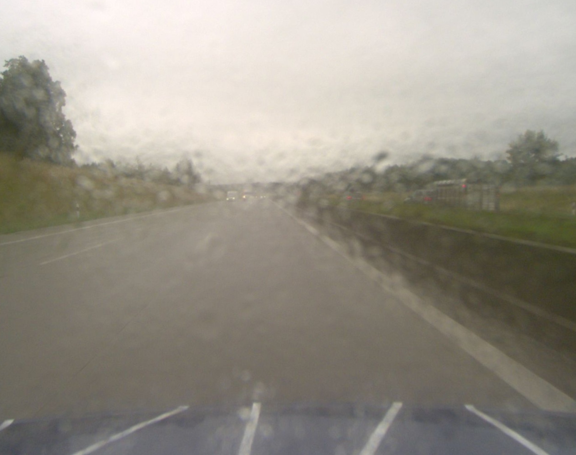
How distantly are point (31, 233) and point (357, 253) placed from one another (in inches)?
637

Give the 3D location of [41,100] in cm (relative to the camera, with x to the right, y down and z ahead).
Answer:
(-3672, -1875, 5740)

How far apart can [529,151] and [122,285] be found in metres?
71.2

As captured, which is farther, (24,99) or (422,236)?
(24,99)

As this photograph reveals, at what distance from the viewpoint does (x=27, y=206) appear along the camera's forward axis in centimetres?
2640

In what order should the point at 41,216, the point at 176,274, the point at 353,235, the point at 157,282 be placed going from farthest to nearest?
the point at 41,216
the point at 353,235
the point at 176,274
the point at 157,282

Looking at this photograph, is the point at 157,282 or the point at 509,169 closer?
the point at 157,282

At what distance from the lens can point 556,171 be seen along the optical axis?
218ft

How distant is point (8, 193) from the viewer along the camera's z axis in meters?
27.4

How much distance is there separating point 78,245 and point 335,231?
29.6 feet

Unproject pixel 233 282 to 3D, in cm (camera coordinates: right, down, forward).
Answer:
(-106, 99, 766)

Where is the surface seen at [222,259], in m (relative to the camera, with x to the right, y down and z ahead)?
(-1.70, 0.78, 10.33)

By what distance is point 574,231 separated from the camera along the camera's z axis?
23.2ft

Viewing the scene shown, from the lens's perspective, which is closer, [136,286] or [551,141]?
[136,286]

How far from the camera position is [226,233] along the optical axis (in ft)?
54.4

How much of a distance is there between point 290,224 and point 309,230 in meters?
3.16

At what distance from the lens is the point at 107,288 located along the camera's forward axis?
741cm

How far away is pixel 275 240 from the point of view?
1377cm

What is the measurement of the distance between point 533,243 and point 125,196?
161 feet

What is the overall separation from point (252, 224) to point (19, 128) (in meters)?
51.3

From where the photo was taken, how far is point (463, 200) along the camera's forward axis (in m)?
24.4

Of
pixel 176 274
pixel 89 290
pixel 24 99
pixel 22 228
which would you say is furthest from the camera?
pixel 24 99

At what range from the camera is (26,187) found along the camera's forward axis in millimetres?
29787
